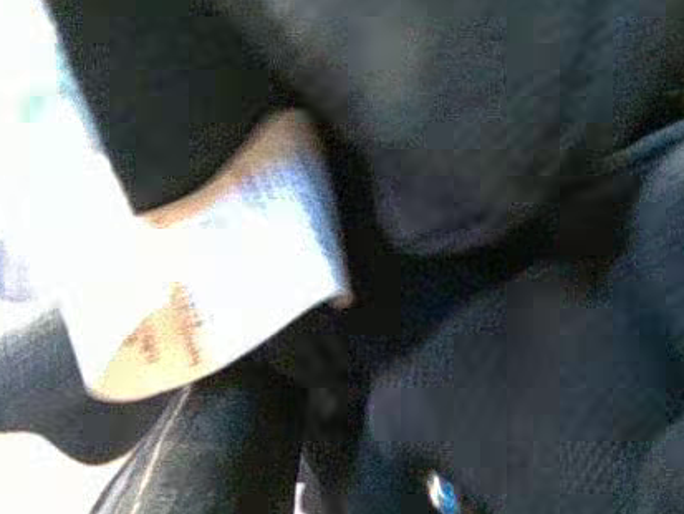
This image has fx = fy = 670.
The spot at pixel (524,463) is how far from the camera?
A) 0.115 m
B) 0.064 m
C) 0.019 m
D) 0.035 m
Answer: B)
I'm wondering how far the spot at pixel (552,481) is from the spot at pixel (553,395). [meters]
Answer: 0.008 m
So how far away from us is the spot at pixel (553,395) in this picture?
A) 0.016 m
B) 0.008 m
C) 0.061 m
D) 0.031 m
Answer: C)
